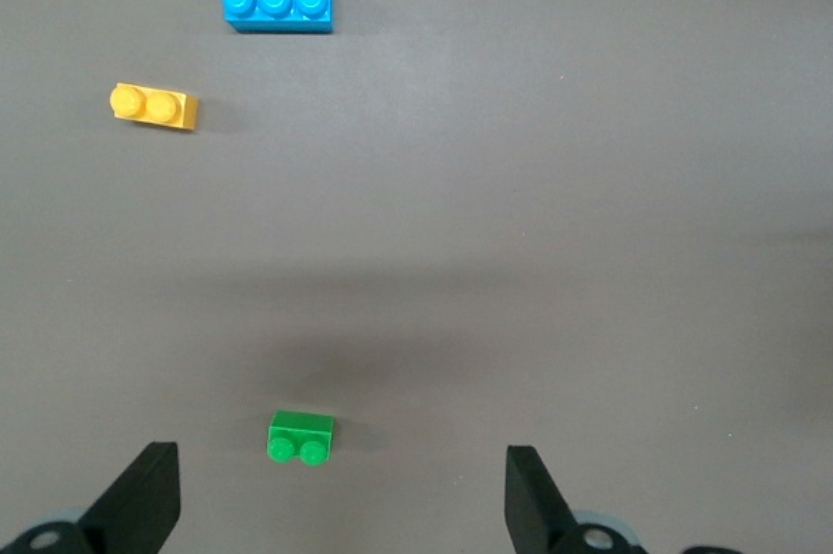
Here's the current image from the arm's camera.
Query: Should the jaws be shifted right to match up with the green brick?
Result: no
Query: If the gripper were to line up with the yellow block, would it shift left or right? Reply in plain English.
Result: For the yellow block, it's left.
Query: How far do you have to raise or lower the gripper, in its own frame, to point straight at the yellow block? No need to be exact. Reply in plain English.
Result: 16 centimetres up in the tool frame.
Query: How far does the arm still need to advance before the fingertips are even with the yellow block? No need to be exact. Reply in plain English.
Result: 34 centimetres or so.
